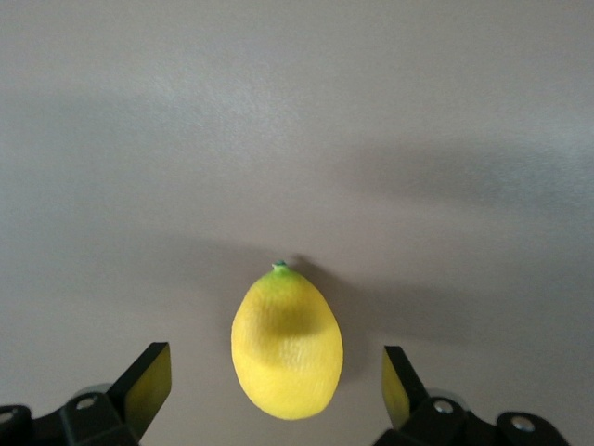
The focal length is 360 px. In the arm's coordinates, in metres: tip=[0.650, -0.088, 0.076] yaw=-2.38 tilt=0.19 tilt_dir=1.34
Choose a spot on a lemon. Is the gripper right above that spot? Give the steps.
Lemon: pixel (285, 334)
Where the gripper would land: (286, 339)
Gap right in the picture ≈ -0.001 m
Gap up in the picture ≈ 0.002 m
Picture right, in the arm's axes = (cos(yaw), sin(yaw)) = (cos(-2.38), sin(-2.38)) = (-0.724, -0.690)
Picture up, in the arm's axes = (-sin(yaw), cos(yaw)) = (0.690, -0.724)
Move = gap right · picture right + gap up · picture up = -0.001 · (-0.724, -0.690) + 0.002 · (0.690, -0.724) = (0.002, -0.001) m
Goal = tip + move = (0.650, -0.088) + (0.002, -0.001) = (0.652, -0.089) m
Distance to move = √(0.002² + (-0.001)²) = 0.002 m
Lined up (within 0.02 m)? 0.002 < 0.02, so yes
